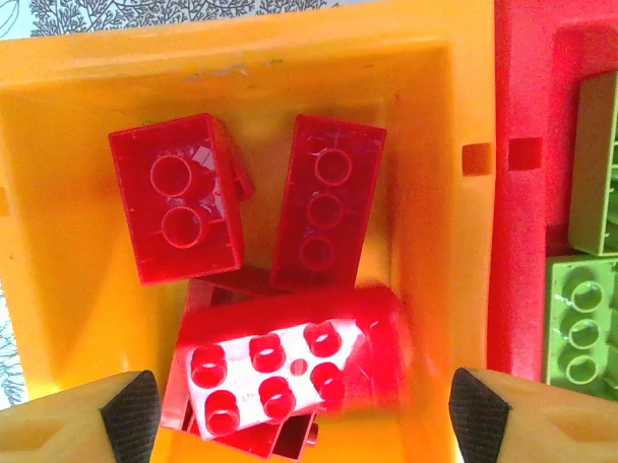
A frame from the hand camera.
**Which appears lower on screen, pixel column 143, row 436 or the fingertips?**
pixel column 143, row 436

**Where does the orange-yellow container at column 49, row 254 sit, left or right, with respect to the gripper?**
left

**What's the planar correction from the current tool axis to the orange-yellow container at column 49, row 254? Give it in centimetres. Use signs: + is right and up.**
-6.6, 2.5

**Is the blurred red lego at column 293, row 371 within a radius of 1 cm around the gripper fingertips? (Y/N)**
N

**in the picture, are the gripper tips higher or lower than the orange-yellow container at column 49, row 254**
lower

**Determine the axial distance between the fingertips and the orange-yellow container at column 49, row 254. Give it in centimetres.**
2.1

